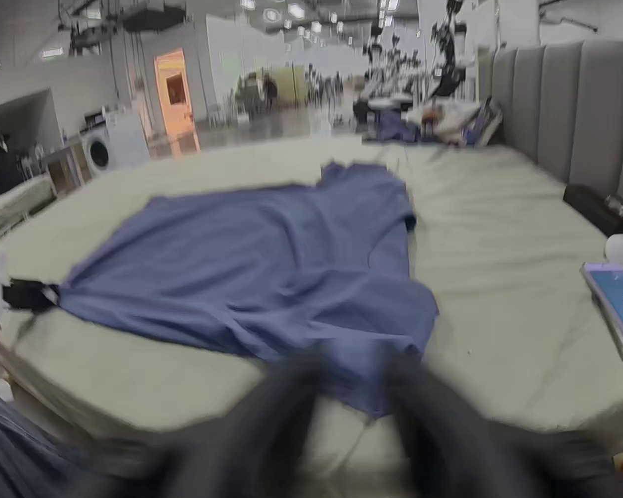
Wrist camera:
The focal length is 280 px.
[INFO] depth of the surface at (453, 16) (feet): 5.7
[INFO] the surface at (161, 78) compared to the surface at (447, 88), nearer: surface at (447, 88)
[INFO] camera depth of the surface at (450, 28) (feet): 5.6
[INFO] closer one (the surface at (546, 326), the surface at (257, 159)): surface at (546, 326)
